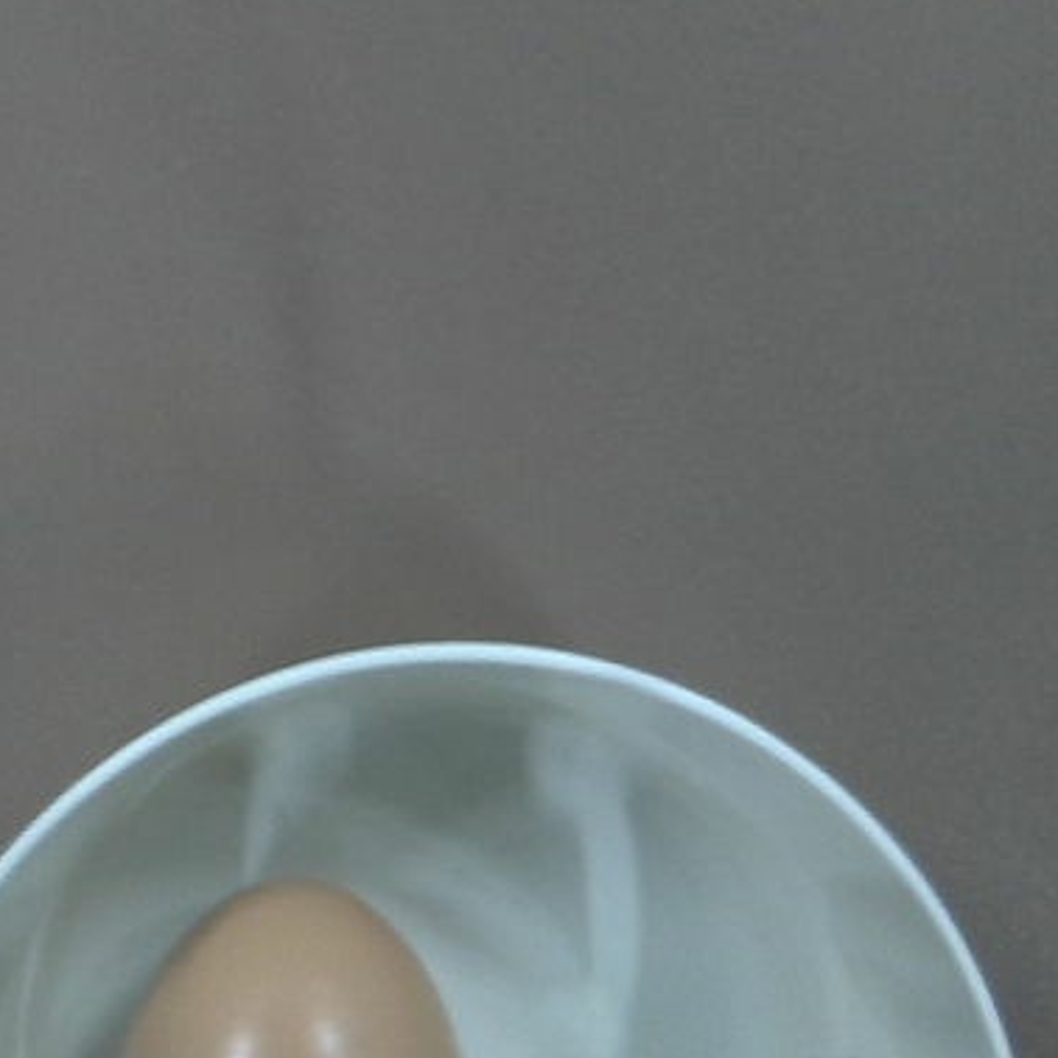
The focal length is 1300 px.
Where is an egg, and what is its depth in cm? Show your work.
Location: (289, 975)
Edge pixels: (160, 971), (424, 971)
Span in pixels = 424 - 160 = 264 px
Physical span ≈ 3.2 cm
Depth = focal length · physical span / span in pixels = 1300 · 3.2 / 264 = 15.8 cm
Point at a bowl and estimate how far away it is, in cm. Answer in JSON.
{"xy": [614, 871], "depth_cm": 17.4}
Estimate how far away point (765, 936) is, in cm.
16.1
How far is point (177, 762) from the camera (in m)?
0.160
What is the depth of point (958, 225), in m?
0.183
